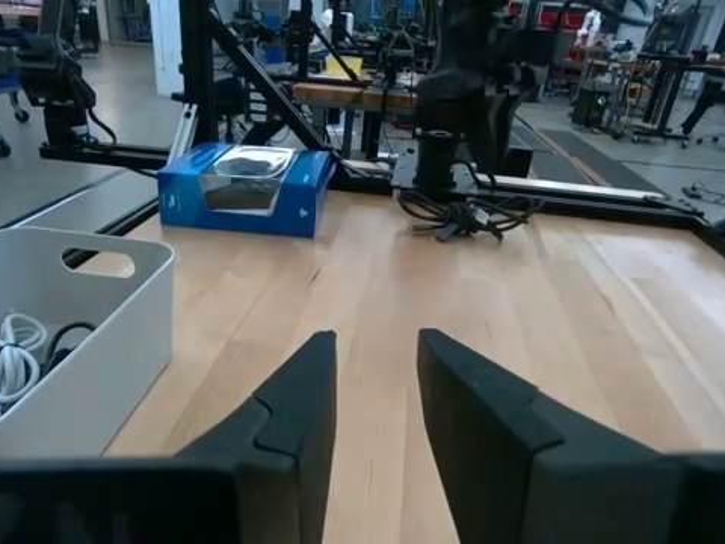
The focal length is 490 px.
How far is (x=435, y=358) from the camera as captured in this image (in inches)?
3.61

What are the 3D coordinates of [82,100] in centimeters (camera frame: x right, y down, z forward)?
(-43.9, -26.9, 74.2)

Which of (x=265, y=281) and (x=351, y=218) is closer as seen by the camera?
(x=265, y=281)

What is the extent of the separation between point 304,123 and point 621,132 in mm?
4824

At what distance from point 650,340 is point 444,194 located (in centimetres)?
34.5

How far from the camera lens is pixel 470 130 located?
0.532 m

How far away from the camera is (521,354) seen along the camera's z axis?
0.407 meters

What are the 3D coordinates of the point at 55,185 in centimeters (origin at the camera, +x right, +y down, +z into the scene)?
(-186.6, -52.7, 286.5)

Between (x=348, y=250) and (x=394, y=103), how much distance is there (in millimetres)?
1446

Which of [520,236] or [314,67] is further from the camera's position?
[314,67]

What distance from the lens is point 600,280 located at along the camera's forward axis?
1.775 ft

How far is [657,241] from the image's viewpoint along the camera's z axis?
0.663 m

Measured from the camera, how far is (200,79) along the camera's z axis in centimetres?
69.8

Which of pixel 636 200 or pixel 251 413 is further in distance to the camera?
pixel 636 200

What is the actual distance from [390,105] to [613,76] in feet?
12.472

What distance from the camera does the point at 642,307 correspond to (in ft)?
1.620

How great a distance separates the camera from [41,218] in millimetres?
2351

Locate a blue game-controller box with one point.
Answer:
[240, 185]
